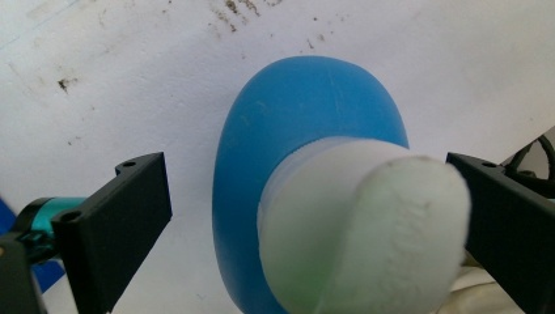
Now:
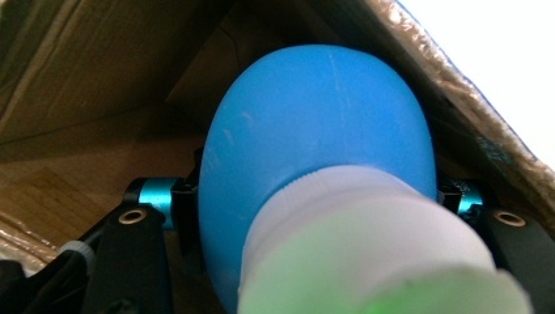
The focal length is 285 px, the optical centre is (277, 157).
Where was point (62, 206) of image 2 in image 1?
out of view
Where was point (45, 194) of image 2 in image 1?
out of view
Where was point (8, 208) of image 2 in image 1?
out of view
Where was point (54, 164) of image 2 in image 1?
out of view
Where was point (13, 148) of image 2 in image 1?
out of view
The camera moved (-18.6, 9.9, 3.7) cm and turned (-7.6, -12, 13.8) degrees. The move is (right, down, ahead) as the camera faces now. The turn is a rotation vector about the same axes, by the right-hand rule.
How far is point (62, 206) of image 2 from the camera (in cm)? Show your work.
Same point in image 1: out of view, so can't triangulate
Depth ≈ 8.4 cm
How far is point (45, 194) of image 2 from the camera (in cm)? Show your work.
Same point in image 1: out of view, so can't triangulate
Depth ≈ 8.2 cm
